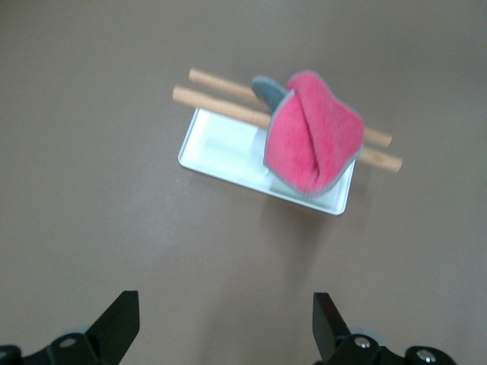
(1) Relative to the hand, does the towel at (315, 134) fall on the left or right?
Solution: right
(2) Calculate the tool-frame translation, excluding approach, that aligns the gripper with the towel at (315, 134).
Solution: 0.061 m right, 0.095 m up.
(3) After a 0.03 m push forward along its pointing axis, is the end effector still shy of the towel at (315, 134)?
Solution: Yes.
